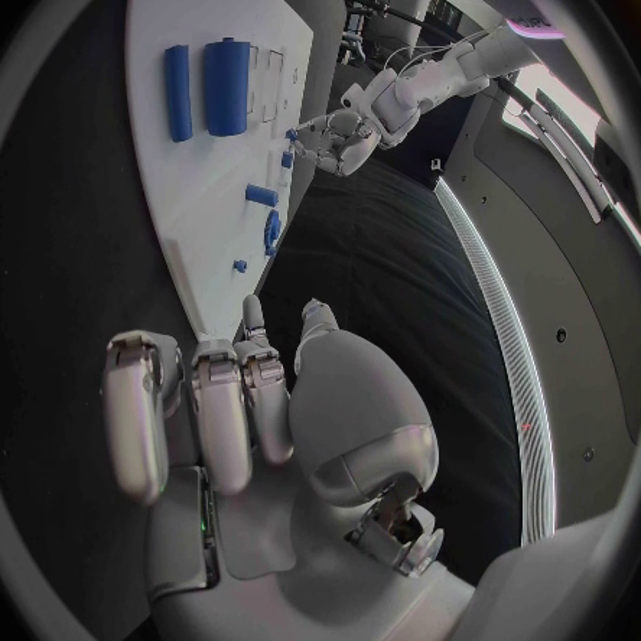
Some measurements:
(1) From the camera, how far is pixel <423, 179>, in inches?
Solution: 102.4 in.
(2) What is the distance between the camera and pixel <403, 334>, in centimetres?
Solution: 105.0 cm.
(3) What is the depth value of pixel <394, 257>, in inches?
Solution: 53.2 in.
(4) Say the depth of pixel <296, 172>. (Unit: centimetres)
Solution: 49.3 cm.
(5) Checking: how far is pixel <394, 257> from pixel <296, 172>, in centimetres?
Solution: 105.5 cm.
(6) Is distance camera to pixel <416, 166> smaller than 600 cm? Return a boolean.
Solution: True
